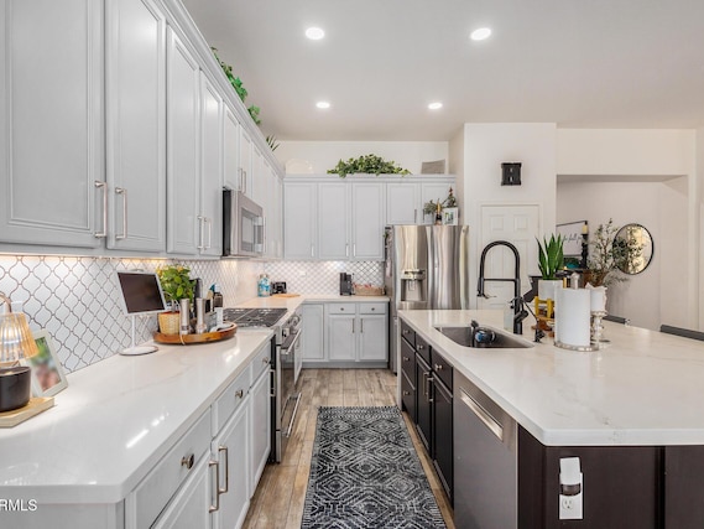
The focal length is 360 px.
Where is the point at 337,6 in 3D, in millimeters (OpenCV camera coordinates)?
(-98, -1695, 2380)

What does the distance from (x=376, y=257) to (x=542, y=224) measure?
2.08 metres

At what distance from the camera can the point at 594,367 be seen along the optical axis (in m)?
1.48

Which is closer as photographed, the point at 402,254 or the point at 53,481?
the point at 53,481

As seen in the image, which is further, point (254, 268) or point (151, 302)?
point (254, 268)

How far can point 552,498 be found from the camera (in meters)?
0.99

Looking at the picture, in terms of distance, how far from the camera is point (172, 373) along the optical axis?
1.40m

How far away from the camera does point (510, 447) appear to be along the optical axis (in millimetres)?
1166

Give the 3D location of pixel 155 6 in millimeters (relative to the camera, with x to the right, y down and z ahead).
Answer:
(-846, -1107, 1539)

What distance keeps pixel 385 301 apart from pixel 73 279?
3.51 m

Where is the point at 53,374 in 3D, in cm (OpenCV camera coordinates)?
(-97, 36, 115)

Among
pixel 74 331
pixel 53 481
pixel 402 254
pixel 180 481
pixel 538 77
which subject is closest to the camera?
pixel 53 481

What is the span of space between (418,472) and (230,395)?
4.76ft

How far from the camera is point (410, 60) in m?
3.04

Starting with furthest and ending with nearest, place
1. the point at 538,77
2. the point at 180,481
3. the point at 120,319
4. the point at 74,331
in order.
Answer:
1. the point at 538,77
2. the point at 120,319
3. the point at 74,331
4. the point at 180,481

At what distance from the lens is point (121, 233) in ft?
4.11

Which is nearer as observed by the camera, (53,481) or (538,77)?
(53,481)

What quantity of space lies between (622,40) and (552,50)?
0.48 meters

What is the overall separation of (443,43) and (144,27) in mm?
2202

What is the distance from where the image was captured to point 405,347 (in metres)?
2.97

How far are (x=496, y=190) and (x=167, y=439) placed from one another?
4.47 m

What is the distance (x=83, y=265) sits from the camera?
1.50 meters

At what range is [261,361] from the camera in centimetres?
208
